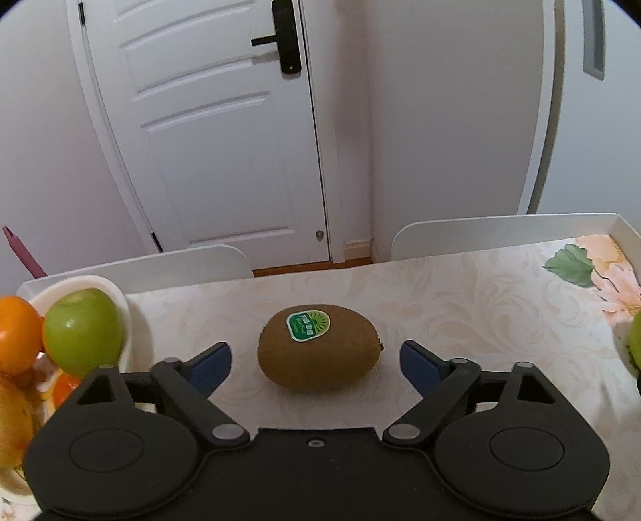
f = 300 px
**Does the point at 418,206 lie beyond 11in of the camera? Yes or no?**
Yes

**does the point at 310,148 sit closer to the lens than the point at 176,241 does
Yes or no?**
Yes

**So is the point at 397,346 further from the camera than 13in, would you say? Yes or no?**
No

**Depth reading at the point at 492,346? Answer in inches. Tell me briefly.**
6.4in.

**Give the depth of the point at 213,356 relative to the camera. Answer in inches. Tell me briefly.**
Estimated at 4.9in.

